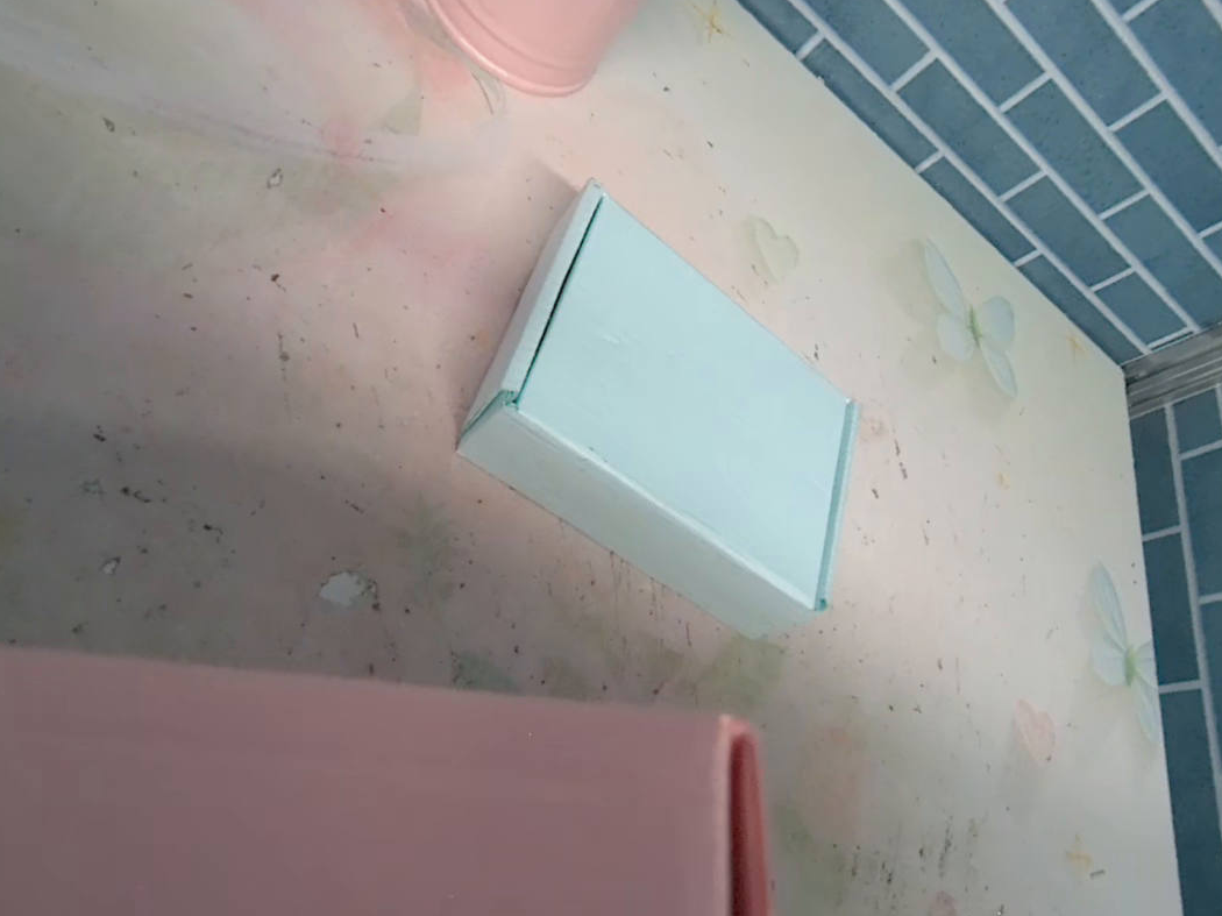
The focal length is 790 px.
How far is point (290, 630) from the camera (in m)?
0.24
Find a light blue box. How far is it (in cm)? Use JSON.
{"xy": [656, 420], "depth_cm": 29.3}
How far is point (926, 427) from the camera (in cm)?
48.0
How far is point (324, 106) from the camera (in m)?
0.29
